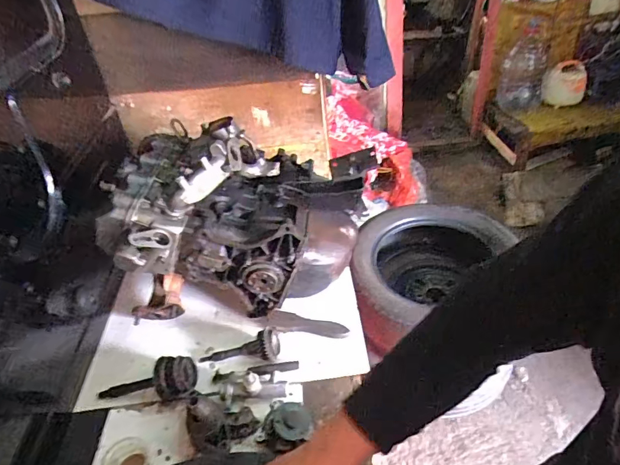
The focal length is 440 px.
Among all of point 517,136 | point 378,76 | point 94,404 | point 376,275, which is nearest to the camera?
point 94,404

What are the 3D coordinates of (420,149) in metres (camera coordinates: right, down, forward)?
(0.602, -0.447, 2.327)

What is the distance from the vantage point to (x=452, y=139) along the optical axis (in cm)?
244.1

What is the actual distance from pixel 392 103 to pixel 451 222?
141.9cm

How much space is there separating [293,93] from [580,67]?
1.808m

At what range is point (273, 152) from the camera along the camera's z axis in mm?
1212

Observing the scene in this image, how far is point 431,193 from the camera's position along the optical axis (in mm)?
2208

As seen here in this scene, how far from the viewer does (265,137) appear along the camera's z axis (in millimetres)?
1187

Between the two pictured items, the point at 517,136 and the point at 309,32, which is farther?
the point at 517,136

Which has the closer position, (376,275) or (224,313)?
(224,313)

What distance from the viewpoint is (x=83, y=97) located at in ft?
3.362

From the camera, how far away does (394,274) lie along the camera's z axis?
1456 millimetres

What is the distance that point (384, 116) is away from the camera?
2.652 meters

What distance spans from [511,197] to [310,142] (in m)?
1.336

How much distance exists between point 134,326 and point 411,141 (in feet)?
5.844

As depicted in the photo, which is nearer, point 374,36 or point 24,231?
point 24,231

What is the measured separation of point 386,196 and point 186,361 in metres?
1.552

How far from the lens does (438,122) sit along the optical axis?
2.567 m

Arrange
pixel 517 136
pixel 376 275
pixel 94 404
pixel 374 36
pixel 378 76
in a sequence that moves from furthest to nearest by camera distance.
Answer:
pixel 517 136, pixel 376 275, pixel 378 76, pixel 374 36, pixel 94 404

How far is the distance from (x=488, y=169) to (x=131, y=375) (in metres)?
1.983

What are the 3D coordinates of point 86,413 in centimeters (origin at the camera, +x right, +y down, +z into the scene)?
(-41.9, 34.1, 84.9)

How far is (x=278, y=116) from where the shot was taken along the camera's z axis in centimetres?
115.6

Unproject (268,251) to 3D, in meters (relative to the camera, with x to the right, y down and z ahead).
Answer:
(-0.080, 0.037, 0.854)
